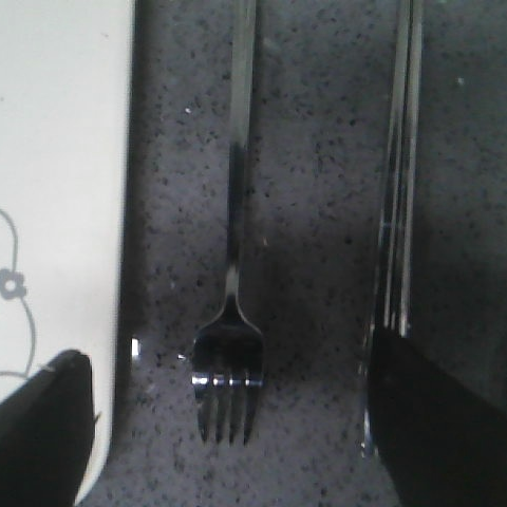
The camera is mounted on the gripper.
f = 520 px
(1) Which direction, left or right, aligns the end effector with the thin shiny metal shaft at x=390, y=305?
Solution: Right, judging by the image.
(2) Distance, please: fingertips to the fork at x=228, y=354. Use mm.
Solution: Roughly 69 mm.
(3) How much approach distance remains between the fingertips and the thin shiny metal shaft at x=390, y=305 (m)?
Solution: 0.070 m.
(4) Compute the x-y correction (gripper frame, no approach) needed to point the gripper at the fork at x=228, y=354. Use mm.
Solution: It's 2 mm left and 32 mm down in the gripper's frame.
